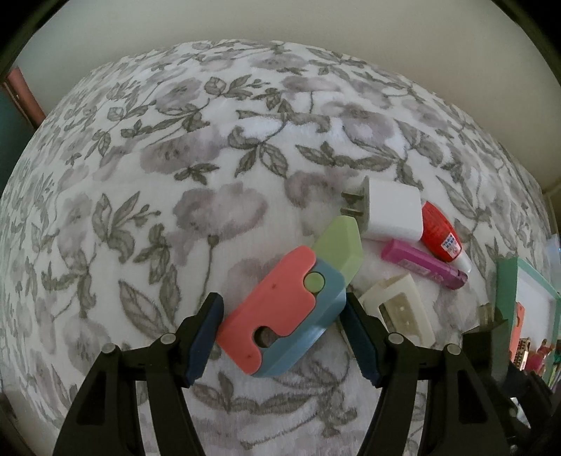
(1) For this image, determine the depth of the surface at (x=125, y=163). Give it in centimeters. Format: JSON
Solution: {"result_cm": 14.8}
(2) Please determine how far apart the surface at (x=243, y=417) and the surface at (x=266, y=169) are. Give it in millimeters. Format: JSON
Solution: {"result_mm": 180}
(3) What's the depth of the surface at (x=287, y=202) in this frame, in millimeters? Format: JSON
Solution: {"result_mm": 151}
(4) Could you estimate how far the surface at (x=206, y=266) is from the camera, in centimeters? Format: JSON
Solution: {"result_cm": 13.6}
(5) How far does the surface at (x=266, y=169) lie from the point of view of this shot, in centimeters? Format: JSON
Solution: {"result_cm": 15.9}
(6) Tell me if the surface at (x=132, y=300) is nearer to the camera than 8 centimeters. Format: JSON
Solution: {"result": false}
